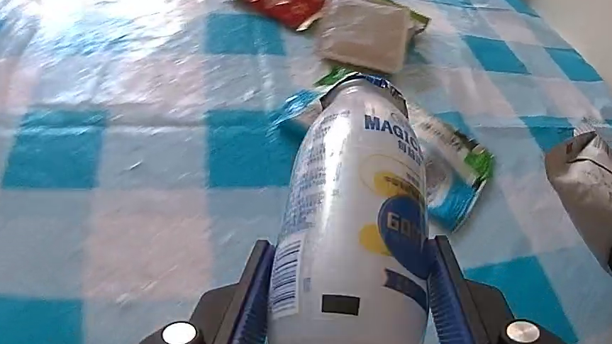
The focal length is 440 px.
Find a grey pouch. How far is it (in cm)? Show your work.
Location: (365, 31)
Opposite edges: (319, 20), (408, 44)
Span in pixels = sqrt((408 - 319)^2 + (44 - 20)^2) = 92 px
Actual span ≈ 6.6 cm
Distance = focal length * actual span / span in pixels = 440 * 6.6 / 92 = 31.6 cm
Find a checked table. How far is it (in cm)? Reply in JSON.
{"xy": [74, 174], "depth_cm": 18.2}
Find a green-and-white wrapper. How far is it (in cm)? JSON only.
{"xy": [449, 166], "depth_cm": 23.9}
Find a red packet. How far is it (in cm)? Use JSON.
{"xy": [281, 1], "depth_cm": 32.5}
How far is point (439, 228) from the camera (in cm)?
21.7
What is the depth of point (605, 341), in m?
0.185
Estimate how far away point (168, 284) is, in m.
0.160
